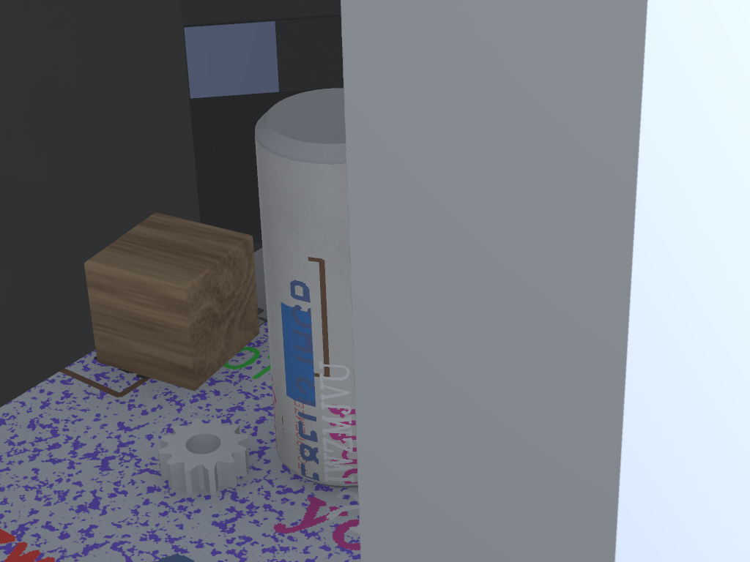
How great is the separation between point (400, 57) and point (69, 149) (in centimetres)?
78.7

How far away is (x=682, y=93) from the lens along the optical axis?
30.2cm

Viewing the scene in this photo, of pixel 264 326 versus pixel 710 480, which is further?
pixel 264 326

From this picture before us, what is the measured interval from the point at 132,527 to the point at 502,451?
200mm

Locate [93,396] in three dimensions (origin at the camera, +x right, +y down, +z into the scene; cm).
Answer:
(-11.0, 4.5, 59.5)

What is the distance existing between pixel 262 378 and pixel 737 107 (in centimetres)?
33.4

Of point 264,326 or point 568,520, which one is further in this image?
point 264,326

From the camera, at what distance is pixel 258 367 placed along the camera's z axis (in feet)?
2.00

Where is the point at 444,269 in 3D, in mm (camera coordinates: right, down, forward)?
(16, -3, 349)

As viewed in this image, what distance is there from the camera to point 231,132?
6.132 feet

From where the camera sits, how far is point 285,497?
1.762ft

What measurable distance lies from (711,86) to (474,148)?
0.06 m

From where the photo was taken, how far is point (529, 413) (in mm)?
357

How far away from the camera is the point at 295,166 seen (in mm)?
477

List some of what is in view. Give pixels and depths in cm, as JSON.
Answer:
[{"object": "gear", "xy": [204, 456], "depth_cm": 54.1}]

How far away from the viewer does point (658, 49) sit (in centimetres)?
30.0

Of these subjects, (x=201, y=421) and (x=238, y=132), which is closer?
(x=201, y=421)

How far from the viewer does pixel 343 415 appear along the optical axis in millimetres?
520
